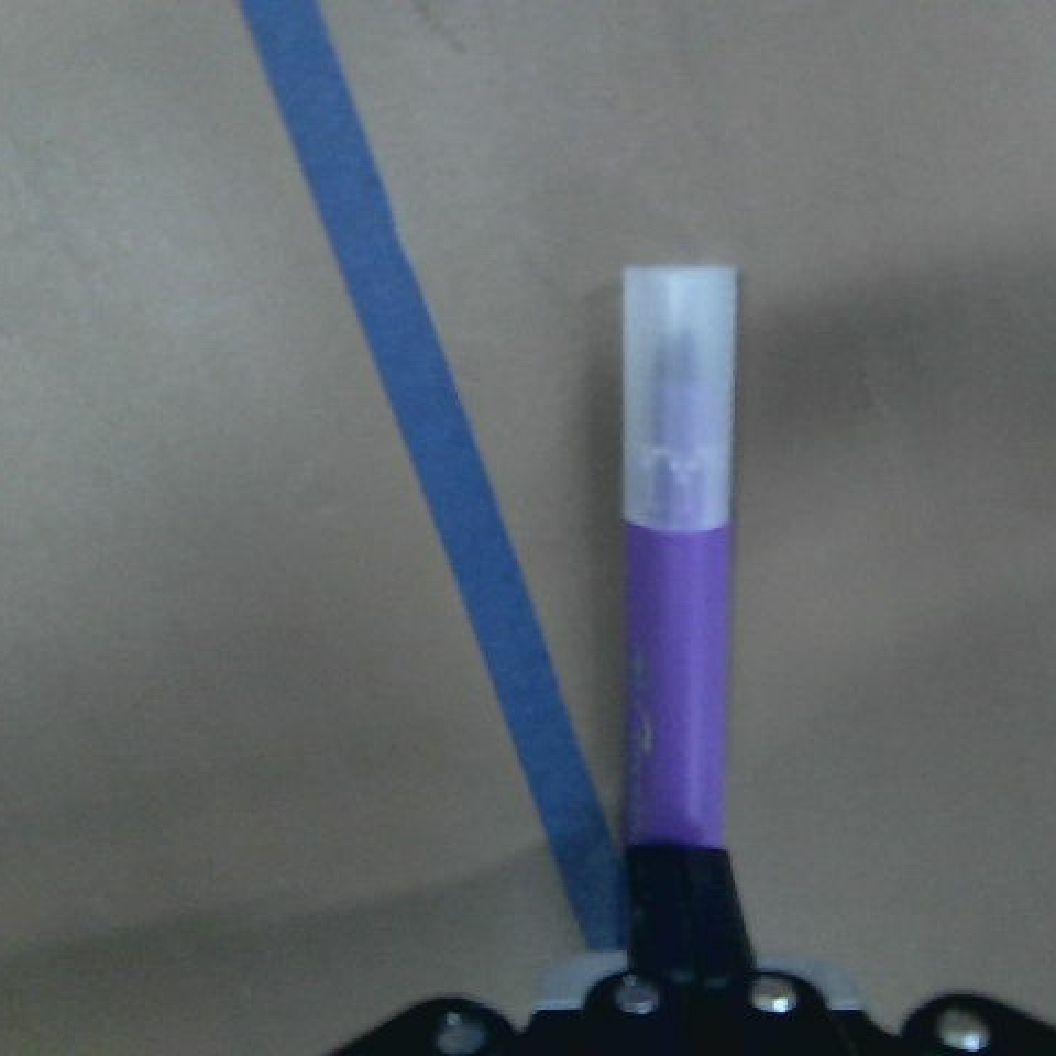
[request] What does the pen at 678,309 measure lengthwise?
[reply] Around 3.4 inches
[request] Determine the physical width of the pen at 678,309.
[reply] Around 0.6 inches
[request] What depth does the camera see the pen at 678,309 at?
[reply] Around 5.6 inches
